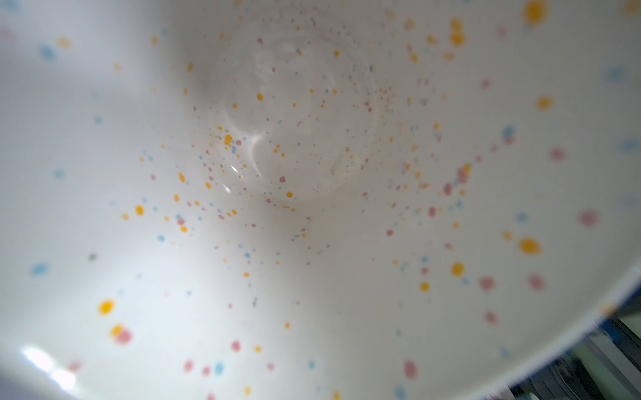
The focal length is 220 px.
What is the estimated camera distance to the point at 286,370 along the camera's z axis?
2.16 inches

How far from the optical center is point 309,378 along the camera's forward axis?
0.05 metres

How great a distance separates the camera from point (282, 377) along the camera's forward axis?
54mm

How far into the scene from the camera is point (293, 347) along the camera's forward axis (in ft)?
0.19

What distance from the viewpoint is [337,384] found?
0.168ft
